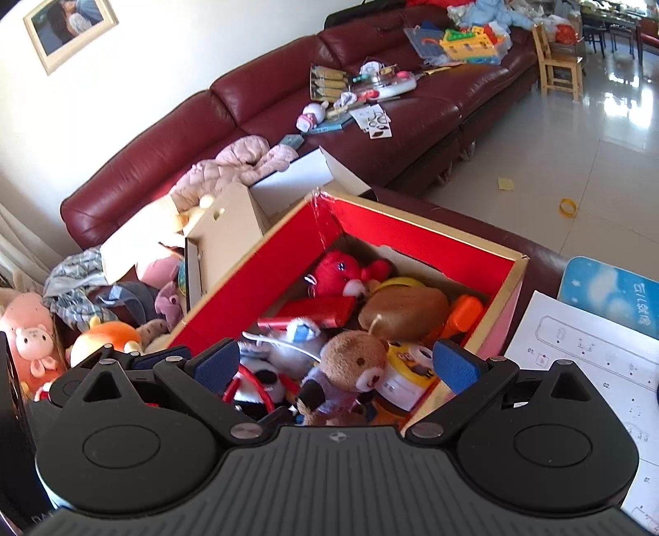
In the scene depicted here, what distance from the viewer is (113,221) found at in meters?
1.034

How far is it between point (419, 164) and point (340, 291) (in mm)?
937

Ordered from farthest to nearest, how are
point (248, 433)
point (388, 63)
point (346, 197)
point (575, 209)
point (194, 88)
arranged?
point (388, 63)
point (194, 88)
point (575, 209)
point (346, 197)
point (248, 433)

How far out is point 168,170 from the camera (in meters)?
1.109

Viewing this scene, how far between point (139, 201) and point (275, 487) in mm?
1361

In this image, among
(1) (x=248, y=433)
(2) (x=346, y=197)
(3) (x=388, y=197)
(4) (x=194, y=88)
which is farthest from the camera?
(4) (x=194, y=88)

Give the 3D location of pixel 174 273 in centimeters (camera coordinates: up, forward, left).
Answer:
(-1.7, 82.3, 48.3)

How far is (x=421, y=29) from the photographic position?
4.886ft

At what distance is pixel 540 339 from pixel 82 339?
2.721 feet

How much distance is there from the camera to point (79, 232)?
0.965 meters

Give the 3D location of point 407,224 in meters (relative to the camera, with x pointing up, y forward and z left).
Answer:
(0.042, 0.290, -0.067)

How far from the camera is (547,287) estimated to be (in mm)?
402

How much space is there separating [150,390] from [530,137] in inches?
75.52

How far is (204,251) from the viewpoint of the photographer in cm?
72.2

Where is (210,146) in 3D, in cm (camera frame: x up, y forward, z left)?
(53.3, 120.1, 55.8)

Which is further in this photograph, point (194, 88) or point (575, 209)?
point (194, 88)

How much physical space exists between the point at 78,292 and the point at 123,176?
0.552 meters

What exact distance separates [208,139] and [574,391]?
1.418 meters

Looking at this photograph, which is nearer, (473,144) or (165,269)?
(165,269)

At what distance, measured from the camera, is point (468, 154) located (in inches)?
54.64

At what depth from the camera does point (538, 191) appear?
1.132m

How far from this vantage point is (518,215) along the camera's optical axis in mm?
1097
